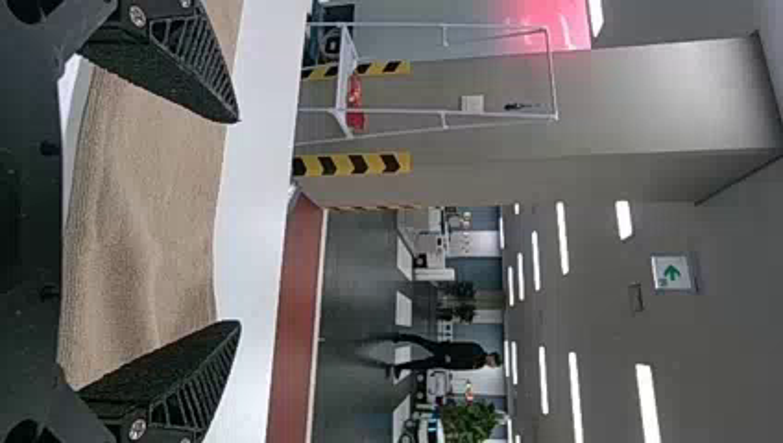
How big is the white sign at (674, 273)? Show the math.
Real size ≈ 23.8 cm
Opposite edges: (654, 273), (691, 273)
Apparent size = 691 − 654 = 37 px
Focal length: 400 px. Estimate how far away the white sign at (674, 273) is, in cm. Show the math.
Distance = focal length × real size / apparent size = 400 × 23.8 / 37 = 257.3 cm
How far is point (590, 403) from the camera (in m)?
5.087
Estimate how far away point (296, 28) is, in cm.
71.3
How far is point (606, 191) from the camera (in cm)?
258.3
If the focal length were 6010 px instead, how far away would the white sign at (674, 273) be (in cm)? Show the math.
Distance = focal length × real size / apparent size = 6010 × 23.8 / 37 = 3865.9 cm
